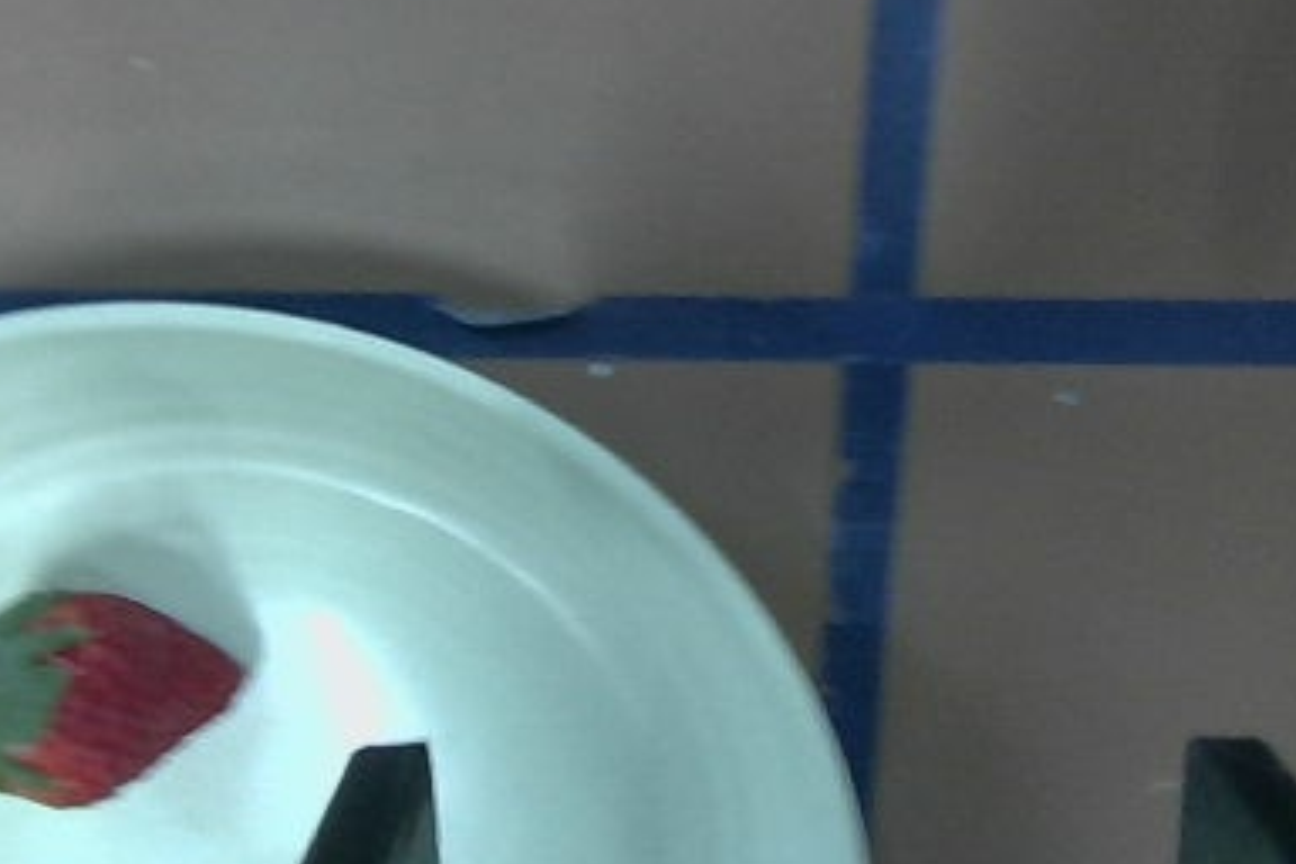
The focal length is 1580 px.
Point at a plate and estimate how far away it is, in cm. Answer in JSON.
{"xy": [440, 568], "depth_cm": 23.0}
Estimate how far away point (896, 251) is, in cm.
22.1
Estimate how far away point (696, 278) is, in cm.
22.3
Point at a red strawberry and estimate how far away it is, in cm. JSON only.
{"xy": [79, 686], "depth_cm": 21.2}
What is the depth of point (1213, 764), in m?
0.142
